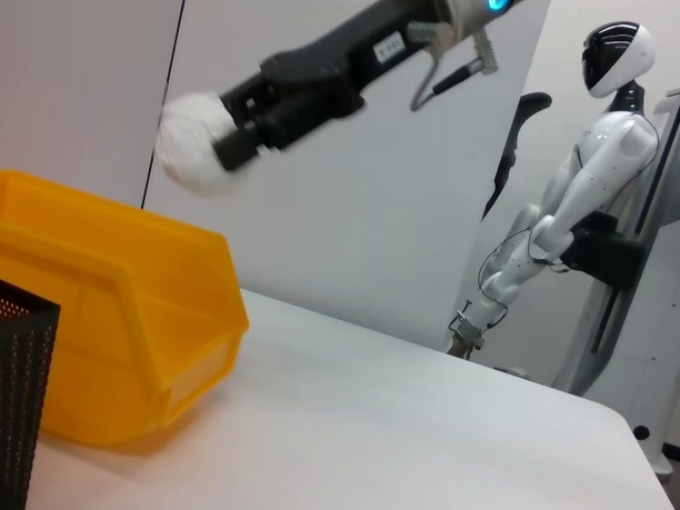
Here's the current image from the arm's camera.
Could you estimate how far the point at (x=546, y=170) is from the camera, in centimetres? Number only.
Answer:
240.9
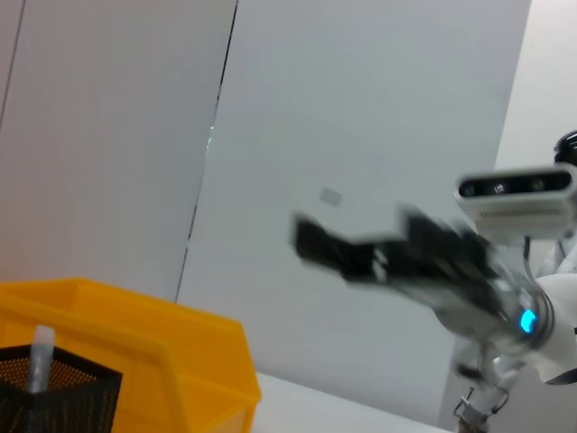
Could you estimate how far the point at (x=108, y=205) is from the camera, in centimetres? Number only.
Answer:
71.3
